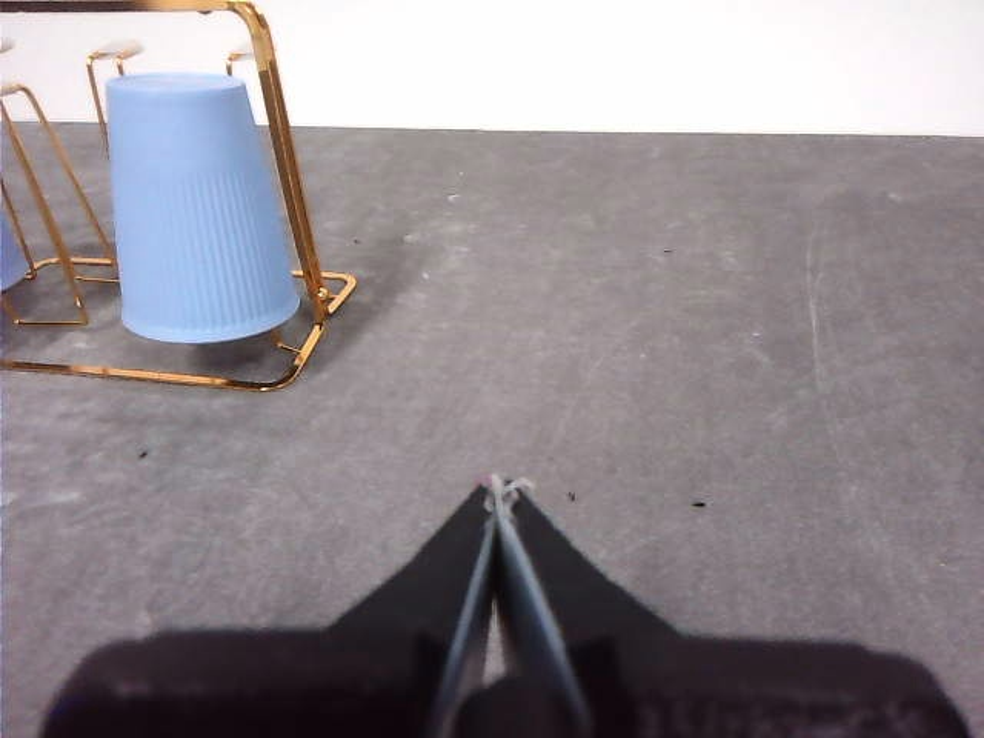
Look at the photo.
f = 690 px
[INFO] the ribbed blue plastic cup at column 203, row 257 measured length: 12cm
